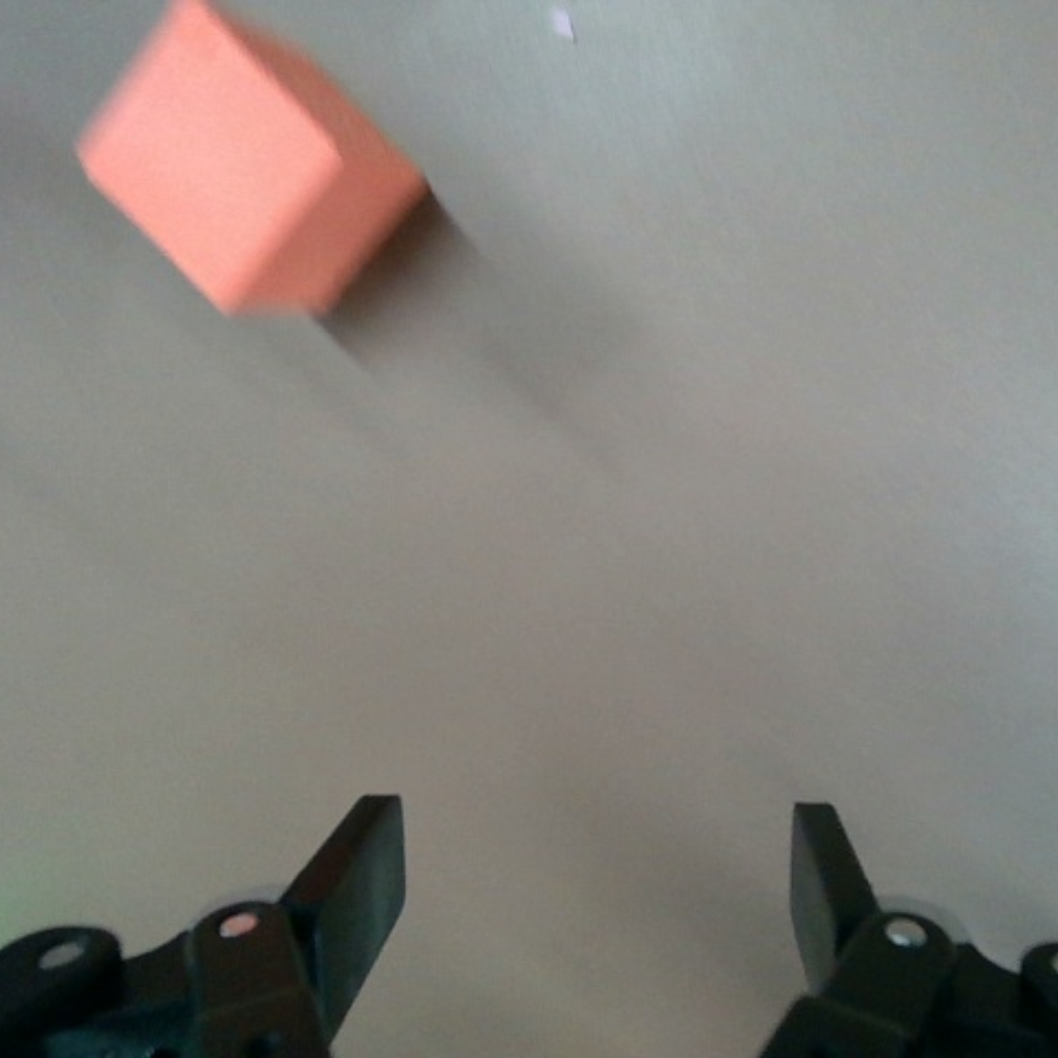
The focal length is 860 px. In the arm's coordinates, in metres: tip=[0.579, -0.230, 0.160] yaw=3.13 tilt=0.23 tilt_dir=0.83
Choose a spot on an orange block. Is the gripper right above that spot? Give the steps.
Orange block: at (225, 144)
Where the gripper would land: (690, 592)
Error right in the picture ~ -0.128 m
Error up in the picture ~ 0.152 m
Picture right, in the arm's axes = (cos(yaw), sin(yaw)) = (cos(3.13), sin(3.13)) = (-1.000, 0.012)
Picture up, in the arm's axes = (-sin(yaw), cos(yaw)) = (-0.012, -1.000)
Move = error right * picture right + error up * picture up = -0.128 * (-1.000, 0.012) + 0.152 * (-0.012, -1.000) = (0.126, -0.154) m
New position = tip + move = (0.579, -0.230) + (0.126, -0.154) = (0.705, -0.384) m
Length of the move = sqrt(0.126**2 + (-0.154)**2) = 0.199 m
Lined up (within 0.02 m)? 0.199 >= 0.02, so no
